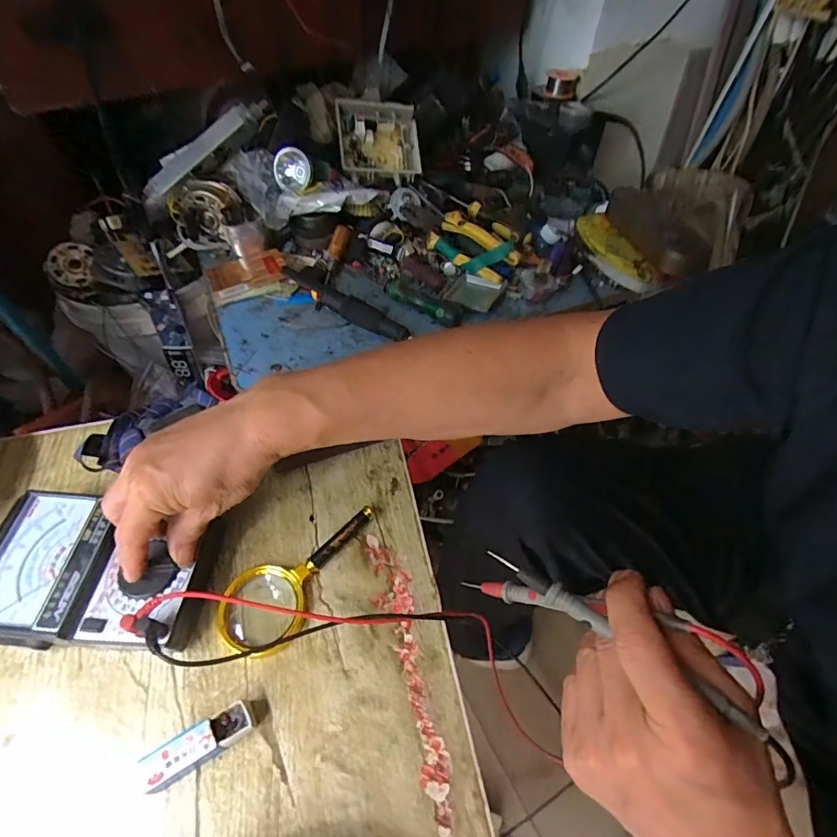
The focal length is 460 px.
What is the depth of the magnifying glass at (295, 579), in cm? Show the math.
Edges: (219, 605), (367, 525)
Actual span ≈ 14.3 cm
Apparent span = sqrt((367 - 219)^2 + (605 - 525)^2) = 168 px
Distance from the camera = focal length * actual span / apparent span = 460 * 14.3 / 168 = 39.2 cm
